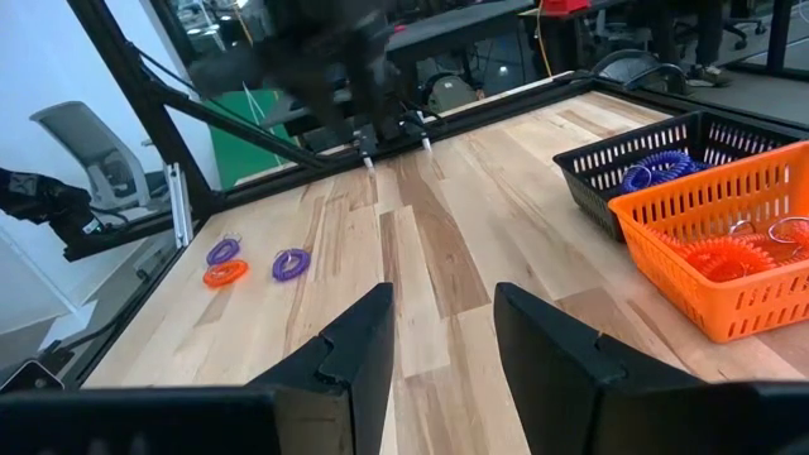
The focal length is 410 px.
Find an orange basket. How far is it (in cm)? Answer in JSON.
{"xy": [754, 190], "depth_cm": 30.4}
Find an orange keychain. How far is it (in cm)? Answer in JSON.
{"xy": [223, 273], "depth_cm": 50.9}
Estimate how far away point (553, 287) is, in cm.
32.6
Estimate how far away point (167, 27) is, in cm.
330.7
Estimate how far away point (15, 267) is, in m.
2.393
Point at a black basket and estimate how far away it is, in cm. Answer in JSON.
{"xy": [717, 139], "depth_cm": 38.0}
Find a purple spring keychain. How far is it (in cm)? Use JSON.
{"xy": [293, 259], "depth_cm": 49.8}
